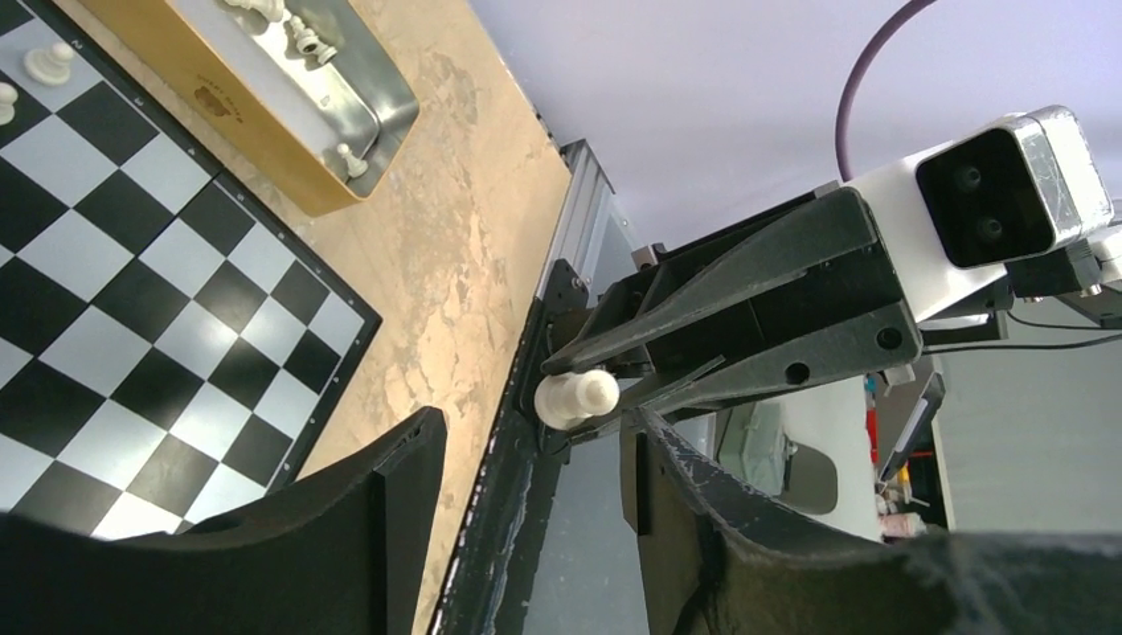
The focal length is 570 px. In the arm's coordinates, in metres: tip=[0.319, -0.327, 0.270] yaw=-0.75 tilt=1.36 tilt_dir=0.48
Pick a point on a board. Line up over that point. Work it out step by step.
Board: pixel (188, 331)
Where the gripper would land: (131, 465)
Gap right in the image ≈ 0.010 m
Gap up in the image ≈ 0.070 m
Image right, in the arm's axes = (cos(yaw), sin(yaw)) = (cos(-0.75), sin(-0.75)) = (0.732, -0.682)
Image up, in the arm's axes = (-sin(yaw), cos(yaw)) = (0.682, 0.732)
Move = gap right × image right + gap up × image up = 0.010 × (0.732, -0.682) + 0.070 × (0.682, 0.732) = (0.055, 0.044) m
Target = tip + move = (0.319, -0.327) + (0.055, 0.044) = (0.374, -0.283) m
Length of the move = √(0.055² + 0.044²) = 0.070 m
Lined up before moving (within 0.02 m)? 0.070 ≥ 0.02, so no
